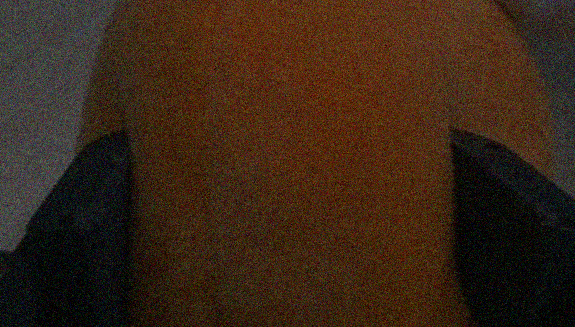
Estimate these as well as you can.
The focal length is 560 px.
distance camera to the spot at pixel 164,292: 0.078 m
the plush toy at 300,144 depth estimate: 0.077 m
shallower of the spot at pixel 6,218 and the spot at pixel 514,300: the spot at pixel 514,300
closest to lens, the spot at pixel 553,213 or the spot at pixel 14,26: the spot at pixel 553,213
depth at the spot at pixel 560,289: 0.073 m
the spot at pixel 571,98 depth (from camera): 0.261 m
